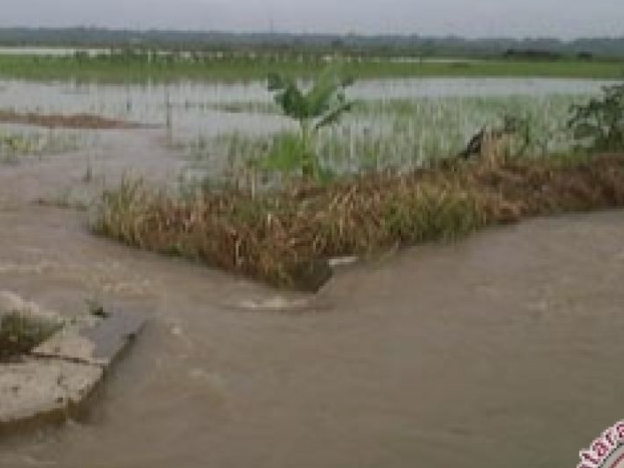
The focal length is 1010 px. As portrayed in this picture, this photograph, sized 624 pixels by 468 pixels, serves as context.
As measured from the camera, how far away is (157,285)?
744 centimetres

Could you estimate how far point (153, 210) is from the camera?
29.0 ft

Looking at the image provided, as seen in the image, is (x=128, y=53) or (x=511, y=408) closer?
(x=511, y=408)

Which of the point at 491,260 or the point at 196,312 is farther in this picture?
the point at 491,260

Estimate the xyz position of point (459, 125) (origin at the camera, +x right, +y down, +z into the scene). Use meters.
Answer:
(2.74, -2.03, 19.13)

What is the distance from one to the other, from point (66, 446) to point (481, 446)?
194 centimetres

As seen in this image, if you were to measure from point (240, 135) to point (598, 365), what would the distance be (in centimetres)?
1188

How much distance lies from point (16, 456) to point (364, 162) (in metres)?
10.1

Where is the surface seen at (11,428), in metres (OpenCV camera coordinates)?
(-1.37, 0.89, 4.51)

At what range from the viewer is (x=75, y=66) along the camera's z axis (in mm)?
37457

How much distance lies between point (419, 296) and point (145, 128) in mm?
11795

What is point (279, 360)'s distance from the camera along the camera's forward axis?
595 cm

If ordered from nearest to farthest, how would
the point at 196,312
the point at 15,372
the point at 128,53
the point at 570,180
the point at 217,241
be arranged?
the point at 15,372 → the point at 196,312 → the point at 217,241 → the point at 570,180 → the point at 128,53

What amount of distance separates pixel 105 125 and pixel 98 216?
10.1 meters

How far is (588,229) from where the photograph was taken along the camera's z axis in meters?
10.7

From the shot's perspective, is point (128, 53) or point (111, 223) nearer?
point (111, 223)

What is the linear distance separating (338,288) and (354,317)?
750 millimetres

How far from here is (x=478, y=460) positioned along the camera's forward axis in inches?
184

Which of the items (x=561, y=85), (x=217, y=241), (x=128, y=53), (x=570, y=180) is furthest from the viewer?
(x=128, y=53)

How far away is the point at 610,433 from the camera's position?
1.00 metres

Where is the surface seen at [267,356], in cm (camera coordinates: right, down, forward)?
(-26, 73, 603)

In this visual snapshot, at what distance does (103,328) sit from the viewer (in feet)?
19.2

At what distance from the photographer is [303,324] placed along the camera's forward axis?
678 centimetres
